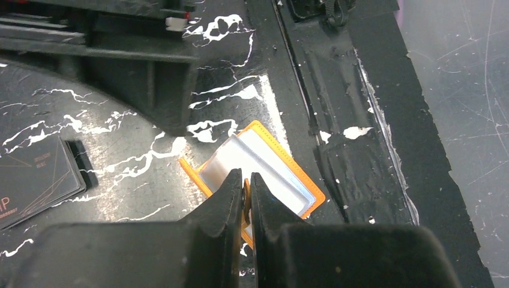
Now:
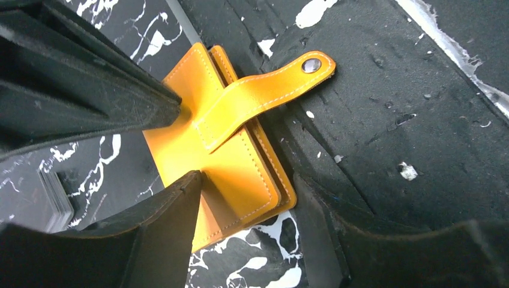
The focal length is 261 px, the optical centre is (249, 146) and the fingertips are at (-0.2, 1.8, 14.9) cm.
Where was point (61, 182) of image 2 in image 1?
[74, 154]
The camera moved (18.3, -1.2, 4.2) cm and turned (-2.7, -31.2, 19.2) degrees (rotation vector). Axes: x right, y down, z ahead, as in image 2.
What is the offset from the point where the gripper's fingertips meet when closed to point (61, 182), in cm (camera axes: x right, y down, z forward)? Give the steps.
Same point in image 1: (74, 154)
Lens distortion: small
Without the rotation = (74, 154) rotated by (2.7, 31.2, -19.2) degrees = (243, 167)
Disparity in x = 243 − 61 = 182 px
Pixels from centre = 243 − 249 = -6 px
Depth = (focal length × move right − pixels from centre × move ahead) / disparity = (261 × 18.3 − (-6) × 4.2) / 182 = (4776.3 − (-25.2)) / 182 = 4801.5 / 182 = 26.4 cm
Right of the camera ≈ -19.4 cm
Down from the camera ≈ 3.7 cm
From the fingertips = (right, down, depth) − fingertips = (-19.4, 3.7, 26.4) − (-0.2, 1.8, 14.9) = (-19.2, 1.9, 11.5) cm
Would the fingertips close on that exact spot? no
